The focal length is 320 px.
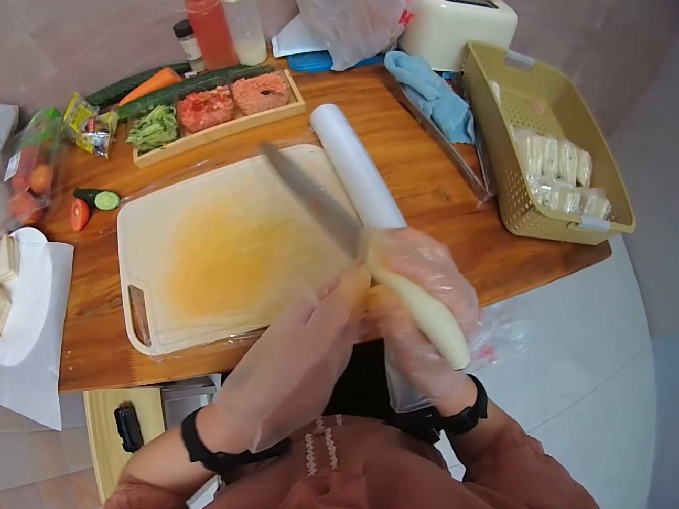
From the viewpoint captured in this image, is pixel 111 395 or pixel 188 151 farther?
pixel 111 395

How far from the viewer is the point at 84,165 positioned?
18.17 inches

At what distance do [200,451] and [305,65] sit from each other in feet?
1.970

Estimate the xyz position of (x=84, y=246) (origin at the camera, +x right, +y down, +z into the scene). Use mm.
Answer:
(-396, -21, 392)

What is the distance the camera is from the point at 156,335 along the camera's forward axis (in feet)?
1.150

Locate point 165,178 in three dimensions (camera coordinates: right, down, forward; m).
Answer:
(-0.264, -0.123, 0.440)

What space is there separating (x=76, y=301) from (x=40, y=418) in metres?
0.205

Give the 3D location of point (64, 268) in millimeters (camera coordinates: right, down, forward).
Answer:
(-411, 13, 358)

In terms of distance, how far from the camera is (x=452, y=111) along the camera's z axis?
0.460 m

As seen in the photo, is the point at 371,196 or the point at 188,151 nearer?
the point at 371,196

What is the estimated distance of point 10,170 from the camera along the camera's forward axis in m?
0.338

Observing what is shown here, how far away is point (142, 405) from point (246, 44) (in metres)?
0.785

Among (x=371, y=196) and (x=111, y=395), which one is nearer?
(x=371, y=196)

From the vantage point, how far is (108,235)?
1.302 ft

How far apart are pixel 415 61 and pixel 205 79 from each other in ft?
1.182

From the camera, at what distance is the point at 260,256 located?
39.2cm

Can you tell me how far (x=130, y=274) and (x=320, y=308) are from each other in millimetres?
315

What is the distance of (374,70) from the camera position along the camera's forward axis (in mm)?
532

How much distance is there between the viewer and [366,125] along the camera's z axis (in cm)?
48.4

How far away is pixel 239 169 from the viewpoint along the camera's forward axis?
42.3 cm

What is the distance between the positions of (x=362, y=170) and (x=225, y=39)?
350mm
